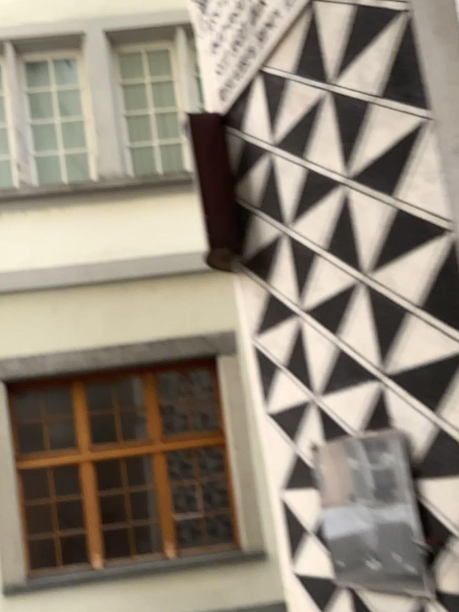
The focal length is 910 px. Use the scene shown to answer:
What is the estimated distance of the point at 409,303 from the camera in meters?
2.20

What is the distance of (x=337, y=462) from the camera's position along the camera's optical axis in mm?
2588

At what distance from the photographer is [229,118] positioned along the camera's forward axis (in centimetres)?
317

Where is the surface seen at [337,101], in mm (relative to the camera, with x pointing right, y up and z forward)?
(286, 538, 2467)

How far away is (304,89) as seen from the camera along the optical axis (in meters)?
2.65

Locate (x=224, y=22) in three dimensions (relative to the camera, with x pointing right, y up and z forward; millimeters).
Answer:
(-18, 955, 3137)

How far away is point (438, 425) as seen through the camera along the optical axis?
211 cm

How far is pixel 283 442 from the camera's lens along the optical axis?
9.79 feet

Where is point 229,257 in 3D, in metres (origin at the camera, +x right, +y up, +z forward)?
(0.00, 0.17, 3.14)

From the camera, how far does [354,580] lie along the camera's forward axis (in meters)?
2.54

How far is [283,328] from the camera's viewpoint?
290 centimetres

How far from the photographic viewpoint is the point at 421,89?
2.10 meters

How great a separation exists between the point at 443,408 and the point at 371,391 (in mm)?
320
